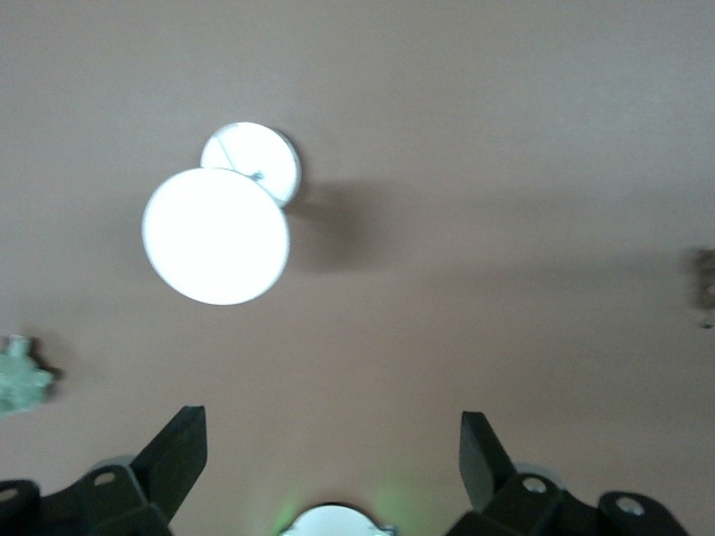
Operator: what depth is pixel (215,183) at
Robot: The depth of pixel (215,183) is 34.2 centimeters.
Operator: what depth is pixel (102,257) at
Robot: The depth of pixel (102,257) is 60.9 centimeters.
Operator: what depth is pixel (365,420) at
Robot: The depth of pixel (365,420) is 66.0 centimeters.
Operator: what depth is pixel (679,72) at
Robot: The depth of pixel (679,72) is 51.9 centimeters.
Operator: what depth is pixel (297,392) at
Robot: The depth of pixel (297,392) is 65.3 centimeters.
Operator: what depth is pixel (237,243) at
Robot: The depth of pixel (237,243) is 35.5 centimeters.
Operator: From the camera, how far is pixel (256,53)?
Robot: Pixel (256,53) is at a depth of 53.1 centimeters.
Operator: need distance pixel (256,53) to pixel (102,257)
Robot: The actual distance between pixel (256,53) and pixel (102,257) is close to 35.3 centimeters.
